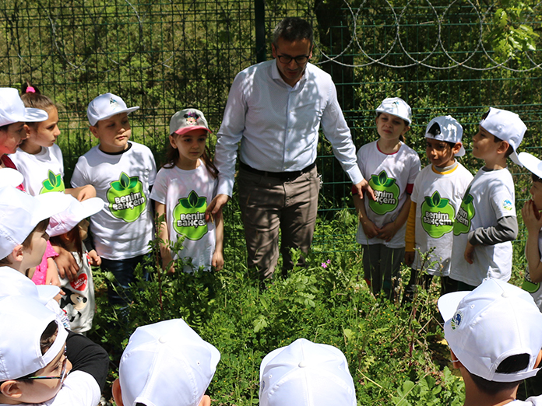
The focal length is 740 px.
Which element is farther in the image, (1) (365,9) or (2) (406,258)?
(1) (365,9)

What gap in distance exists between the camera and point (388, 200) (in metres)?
5.26

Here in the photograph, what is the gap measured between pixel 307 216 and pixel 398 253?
2.36ft

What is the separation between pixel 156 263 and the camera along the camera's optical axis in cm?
500

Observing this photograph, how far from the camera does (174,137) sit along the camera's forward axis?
4937 mm

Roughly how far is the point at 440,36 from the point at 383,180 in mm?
2311

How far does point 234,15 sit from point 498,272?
147 inches

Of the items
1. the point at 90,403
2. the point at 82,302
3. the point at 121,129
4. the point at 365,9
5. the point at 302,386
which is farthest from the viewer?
the point at 365,9

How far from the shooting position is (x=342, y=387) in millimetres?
2029

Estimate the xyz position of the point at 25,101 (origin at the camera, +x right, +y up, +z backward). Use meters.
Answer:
(-1.78, 0.74, -5.44)

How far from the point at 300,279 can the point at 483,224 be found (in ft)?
3.95

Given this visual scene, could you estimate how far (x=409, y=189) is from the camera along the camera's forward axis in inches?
208

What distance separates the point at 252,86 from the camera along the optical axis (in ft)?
16.7

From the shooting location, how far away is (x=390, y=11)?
689 centimetres

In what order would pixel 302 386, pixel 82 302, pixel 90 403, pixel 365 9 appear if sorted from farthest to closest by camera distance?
pixel 365 9 > pixel 82 302 > pixel 90 403 > pixel 302 386

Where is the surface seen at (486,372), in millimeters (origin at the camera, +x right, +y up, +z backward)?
(624, -492, -2118)

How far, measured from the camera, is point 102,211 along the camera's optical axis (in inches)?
198

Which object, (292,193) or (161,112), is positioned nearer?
(292,193)

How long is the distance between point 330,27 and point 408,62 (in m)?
0.98

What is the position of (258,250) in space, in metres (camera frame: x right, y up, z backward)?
(-0.09, -0.35, -5.42)

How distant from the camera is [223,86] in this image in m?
7.26

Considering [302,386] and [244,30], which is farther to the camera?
[244,30]

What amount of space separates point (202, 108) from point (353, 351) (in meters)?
3.80
